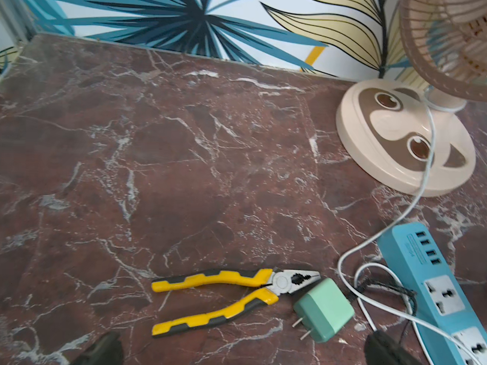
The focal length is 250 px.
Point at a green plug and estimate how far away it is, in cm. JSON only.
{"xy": [325, 311], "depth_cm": 24.9}
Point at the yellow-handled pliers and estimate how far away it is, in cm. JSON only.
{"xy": [285, 281], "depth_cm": 26.9}
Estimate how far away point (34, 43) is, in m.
0.412
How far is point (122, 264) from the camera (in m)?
0.270
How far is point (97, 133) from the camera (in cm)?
34.5
